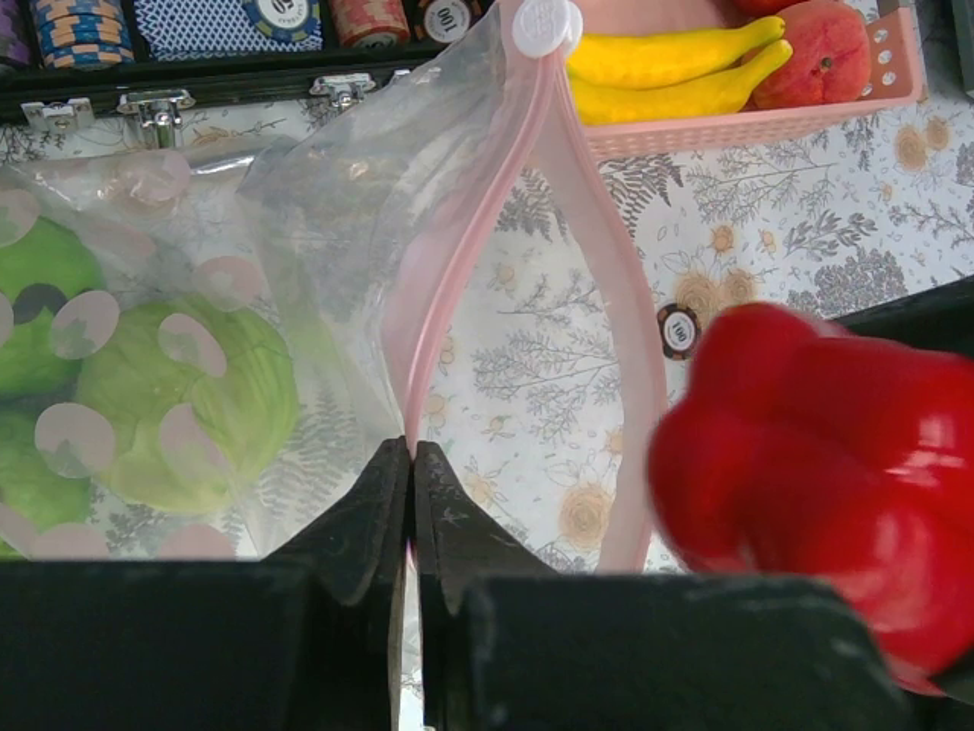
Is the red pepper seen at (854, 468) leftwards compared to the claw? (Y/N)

N

